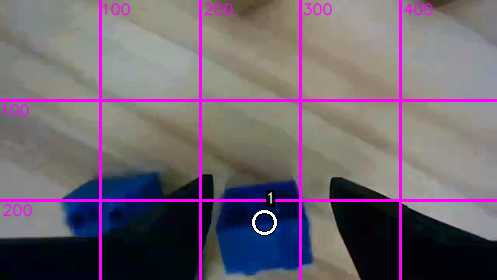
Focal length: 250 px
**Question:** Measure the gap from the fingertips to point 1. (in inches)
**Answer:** 1 inch

